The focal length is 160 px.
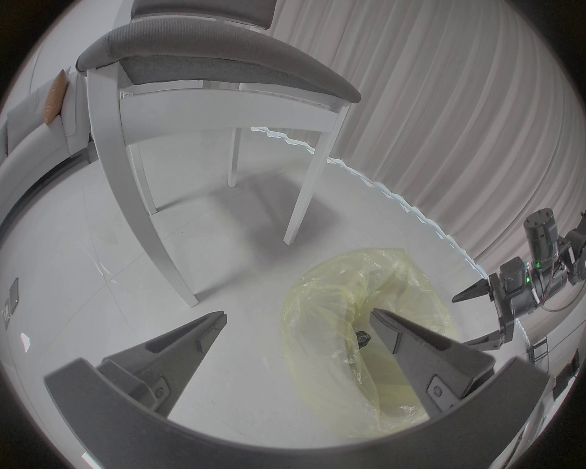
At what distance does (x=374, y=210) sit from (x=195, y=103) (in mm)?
954

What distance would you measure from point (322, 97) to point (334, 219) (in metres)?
0.510

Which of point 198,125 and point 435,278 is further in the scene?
point 435,278

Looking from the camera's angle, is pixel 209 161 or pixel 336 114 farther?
pixel 209 161

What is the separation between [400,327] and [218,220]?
0.551m

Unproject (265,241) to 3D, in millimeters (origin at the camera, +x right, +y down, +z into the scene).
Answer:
(-93, 20, 507)

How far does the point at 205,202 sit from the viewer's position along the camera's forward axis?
0.547m

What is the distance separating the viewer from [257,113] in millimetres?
151

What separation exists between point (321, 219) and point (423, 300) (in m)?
0.497

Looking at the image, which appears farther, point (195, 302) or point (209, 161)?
point (209, 161)

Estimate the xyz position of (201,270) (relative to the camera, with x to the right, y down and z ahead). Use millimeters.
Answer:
(-247, 93, 383)

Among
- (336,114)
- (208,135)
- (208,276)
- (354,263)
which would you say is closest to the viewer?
(354,263)

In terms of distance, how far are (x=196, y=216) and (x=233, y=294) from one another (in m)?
0.307

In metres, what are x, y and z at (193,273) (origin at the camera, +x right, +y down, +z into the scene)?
(-0.266, 0.099, 0.371)

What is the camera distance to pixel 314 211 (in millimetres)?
692

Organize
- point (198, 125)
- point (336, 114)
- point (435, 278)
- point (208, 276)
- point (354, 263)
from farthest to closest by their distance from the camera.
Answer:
point (435, 278)
point (208, 276)
point (336, 114)
point (354, 263)
point (198, 125)

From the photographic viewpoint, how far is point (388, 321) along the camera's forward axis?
0.075 metres

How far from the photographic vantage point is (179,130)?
0.353ft

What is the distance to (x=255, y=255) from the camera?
46.4 cm

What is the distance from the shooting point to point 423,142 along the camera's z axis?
2.668ft

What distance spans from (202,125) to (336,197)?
79.0 cm

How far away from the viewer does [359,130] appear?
1.013m

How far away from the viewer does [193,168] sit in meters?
0.670
